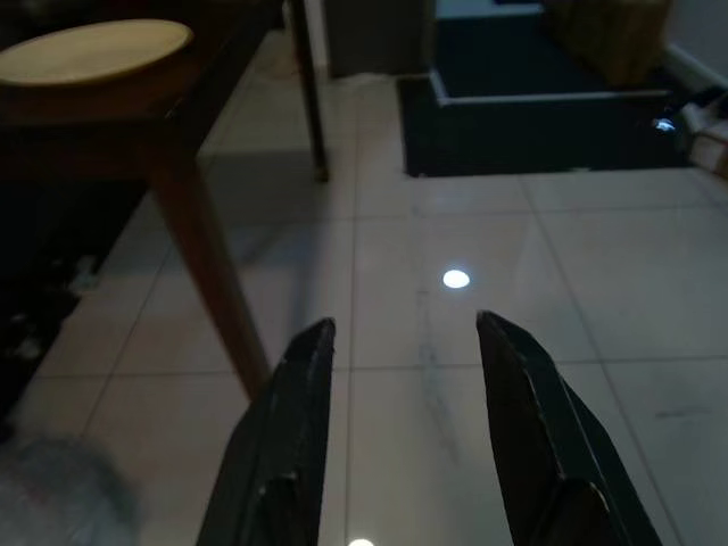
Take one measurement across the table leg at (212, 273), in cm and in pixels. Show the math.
Actual span ≈ 5.0 cm
Edges: (194, 281), (232, 265)
Apparent span = √((232 - 194)² + (281 - 265)²) = 41 px
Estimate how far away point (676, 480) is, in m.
0.836
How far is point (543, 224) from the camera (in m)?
1.344
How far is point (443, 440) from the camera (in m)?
0.900
